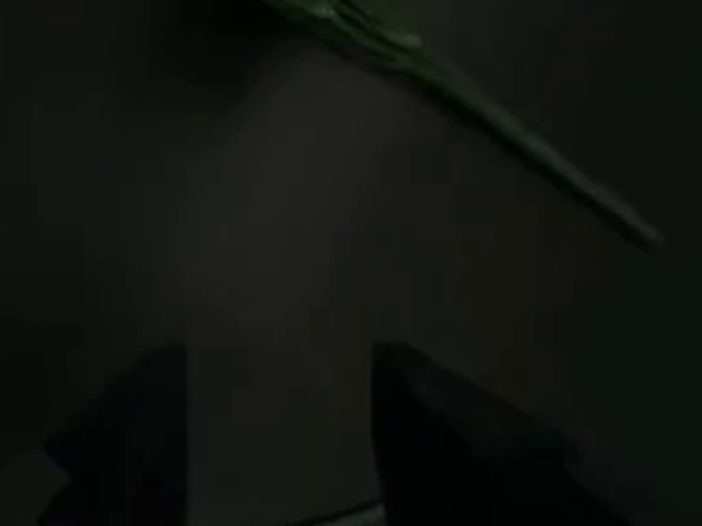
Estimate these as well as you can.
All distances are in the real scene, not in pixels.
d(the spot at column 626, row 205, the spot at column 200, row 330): 16 centimeters
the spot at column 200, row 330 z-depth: 25 centimeters
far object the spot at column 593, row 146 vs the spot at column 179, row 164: The spot at column 593, row 146
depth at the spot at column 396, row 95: 28 centimeters
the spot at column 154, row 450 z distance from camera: 8 centimeters
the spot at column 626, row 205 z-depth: 31 centimeters
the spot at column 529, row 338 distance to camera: 29 centimeters
